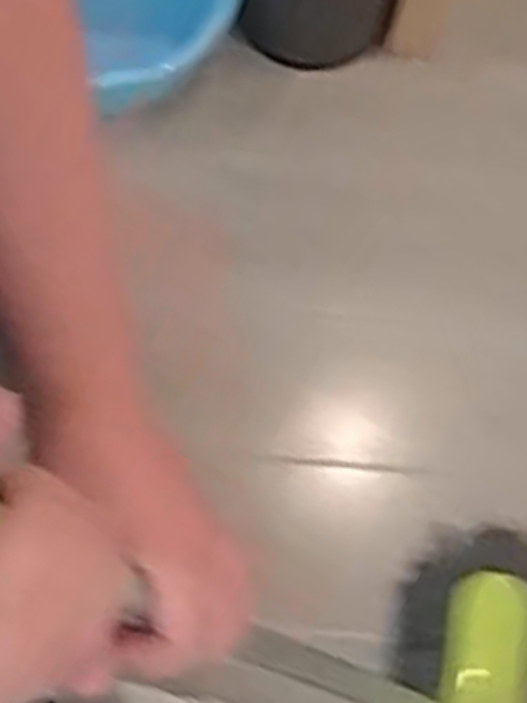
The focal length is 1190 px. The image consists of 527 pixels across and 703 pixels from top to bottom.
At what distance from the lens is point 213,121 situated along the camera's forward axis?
61.94 inches

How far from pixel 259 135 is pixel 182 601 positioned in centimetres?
113.9

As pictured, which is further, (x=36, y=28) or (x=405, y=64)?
(x=405, y=64)

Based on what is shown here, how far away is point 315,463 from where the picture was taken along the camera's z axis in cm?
148.2

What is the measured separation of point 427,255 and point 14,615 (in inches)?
48.90

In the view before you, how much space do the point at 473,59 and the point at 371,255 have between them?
33.2 centimetres

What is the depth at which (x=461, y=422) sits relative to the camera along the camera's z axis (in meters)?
1.500

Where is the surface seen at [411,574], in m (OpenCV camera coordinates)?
(0.175, 0.265, 1.440)

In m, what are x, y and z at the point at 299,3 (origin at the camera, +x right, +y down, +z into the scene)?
(0.049, -0.468, 1.582)

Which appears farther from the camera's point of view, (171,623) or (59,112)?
(171,623)

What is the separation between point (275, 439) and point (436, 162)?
0.451 meters

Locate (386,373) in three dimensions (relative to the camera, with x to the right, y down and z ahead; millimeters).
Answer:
(155, 26, 1515)

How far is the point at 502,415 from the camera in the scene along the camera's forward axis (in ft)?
4.929

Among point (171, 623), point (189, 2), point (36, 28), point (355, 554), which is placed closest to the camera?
point (36, 28)

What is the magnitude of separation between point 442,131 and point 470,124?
40 mm

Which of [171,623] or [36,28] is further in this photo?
[171,623]

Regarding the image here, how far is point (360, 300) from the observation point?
1.545 metres

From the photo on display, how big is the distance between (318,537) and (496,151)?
0.589m

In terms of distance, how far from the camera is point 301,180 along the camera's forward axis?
1.588 metres

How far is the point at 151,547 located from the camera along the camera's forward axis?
0.509 meters

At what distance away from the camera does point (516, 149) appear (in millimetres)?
1634

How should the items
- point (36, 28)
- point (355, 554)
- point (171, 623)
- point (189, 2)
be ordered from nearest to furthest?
point (36, 28) → point (171, 623) → point (355, 554) → point (189, 2)

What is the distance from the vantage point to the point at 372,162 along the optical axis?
63.58 inches
